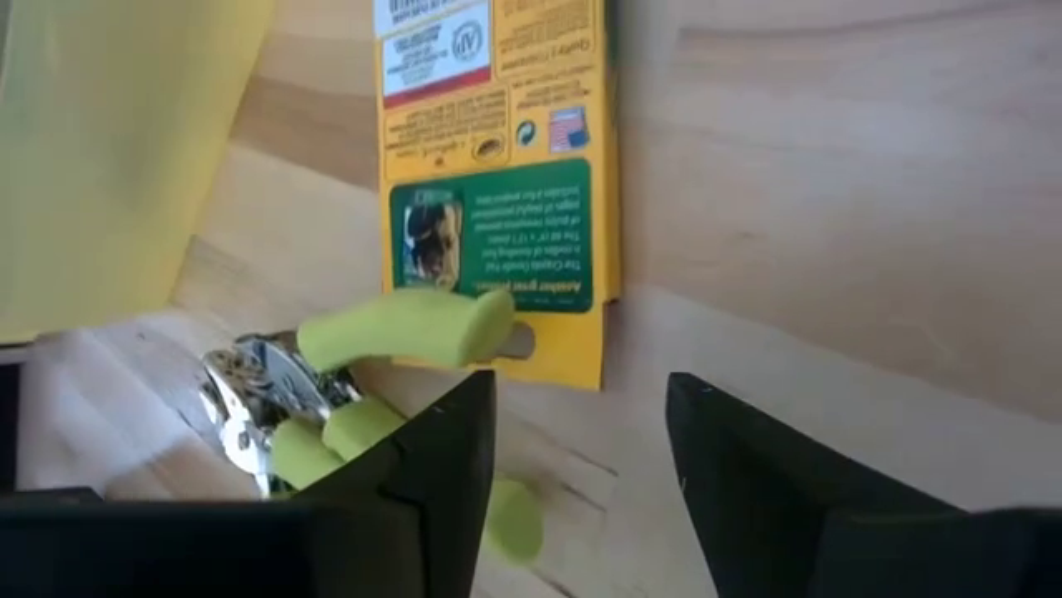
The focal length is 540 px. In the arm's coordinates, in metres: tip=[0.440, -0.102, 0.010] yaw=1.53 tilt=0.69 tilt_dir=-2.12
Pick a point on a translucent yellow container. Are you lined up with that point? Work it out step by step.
Translucent yellow container: pixel (126, 68)
Spot straight below the gripper: (628, 377)
Gap right in the picture ≈ -0.171 m
Gap up in the picture ≈ 0.095 m
Picture right, in the arm's axes = (cos(yaw), sin(yaw)) = (cos(1.53), sin(1.53)) = (0.041, 0.999)
Picture up, in the arm's axes = (-sin(yaw), cos(yaw)) = (-0.999, 0.041)
Move = gap right · picture right + gap up · picture up = -0.171 · (0.041, 0.999) + 0.095 · (-0.999, 0.041) = (-0.102, -0.167) m
Target = tip + move = (0.440, -0.102) + (-0.102, -0.167) = (0.338, -0.269) m
Length of the move = √((-0.102)² + (-0.167)²) = 0.196 m
Lined up (within 0.02 m)? 0.196 ≥ 0.02, so no
